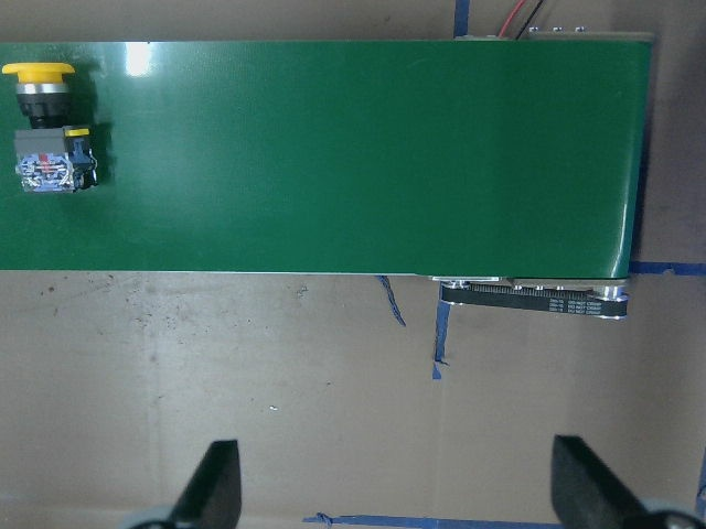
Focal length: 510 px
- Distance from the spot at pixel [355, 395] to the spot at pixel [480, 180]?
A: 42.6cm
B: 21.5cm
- B
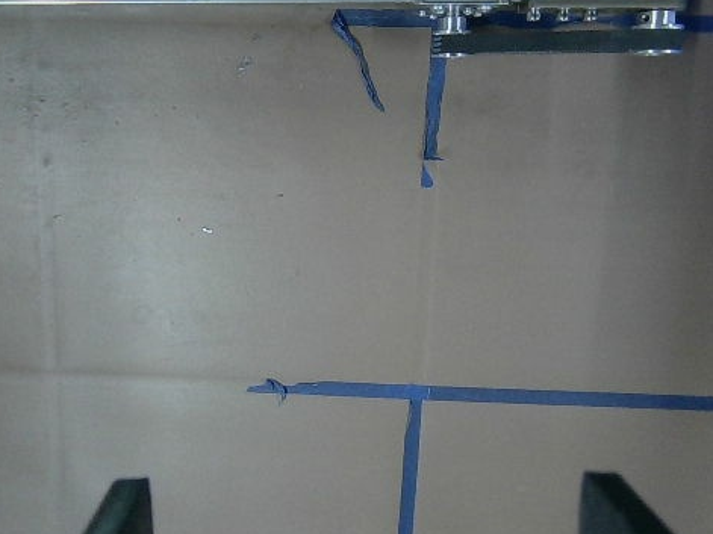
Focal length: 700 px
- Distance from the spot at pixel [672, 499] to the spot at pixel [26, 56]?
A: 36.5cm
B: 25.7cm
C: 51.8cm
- C
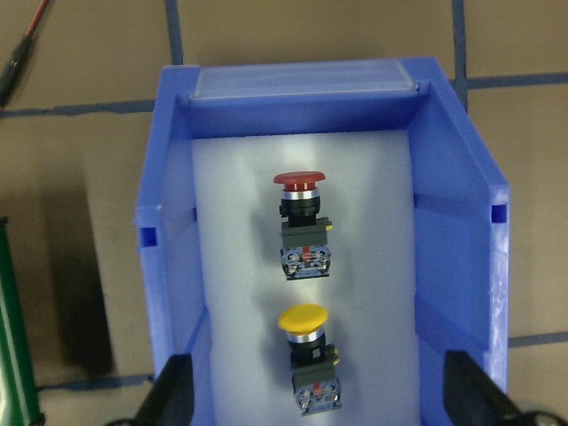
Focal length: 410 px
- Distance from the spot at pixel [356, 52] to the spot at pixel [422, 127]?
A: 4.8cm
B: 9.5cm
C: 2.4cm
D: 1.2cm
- B
